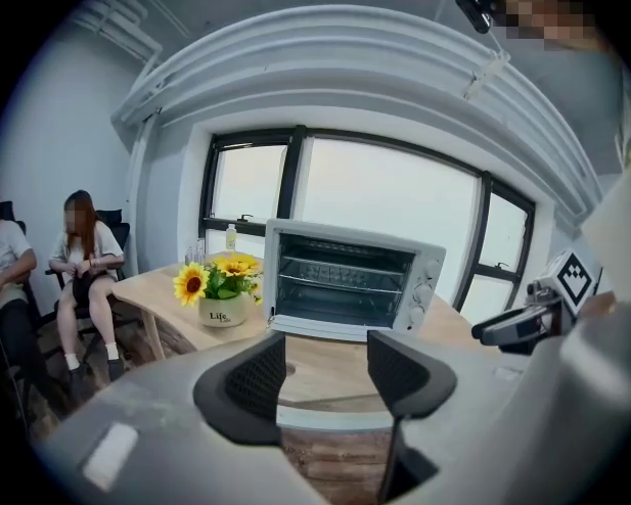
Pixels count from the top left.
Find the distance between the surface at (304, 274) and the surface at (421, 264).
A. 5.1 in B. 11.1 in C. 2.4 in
B
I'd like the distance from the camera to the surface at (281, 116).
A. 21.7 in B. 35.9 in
B
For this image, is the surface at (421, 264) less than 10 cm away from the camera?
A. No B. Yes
A
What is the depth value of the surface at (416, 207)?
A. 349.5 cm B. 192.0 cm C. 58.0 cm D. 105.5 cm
D
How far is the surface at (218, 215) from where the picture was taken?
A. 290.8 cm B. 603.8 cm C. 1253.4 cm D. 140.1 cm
D
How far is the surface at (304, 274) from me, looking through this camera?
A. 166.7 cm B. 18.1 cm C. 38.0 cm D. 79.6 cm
C
